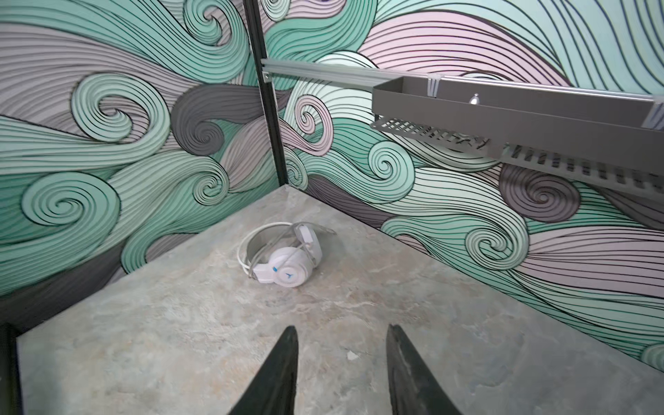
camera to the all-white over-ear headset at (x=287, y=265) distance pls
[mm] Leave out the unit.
505

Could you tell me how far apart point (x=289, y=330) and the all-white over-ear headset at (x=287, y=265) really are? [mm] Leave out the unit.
433

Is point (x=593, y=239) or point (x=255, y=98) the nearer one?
point (x=593, y=239)

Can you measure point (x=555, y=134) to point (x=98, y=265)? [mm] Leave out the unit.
941

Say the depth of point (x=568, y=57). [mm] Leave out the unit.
332

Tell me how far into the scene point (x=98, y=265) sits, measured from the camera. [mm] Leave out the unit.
592

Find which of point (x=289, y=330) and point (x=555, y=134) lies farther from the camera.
point (x=555, y=134)

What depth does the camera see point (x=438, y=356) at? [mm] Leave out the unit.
432

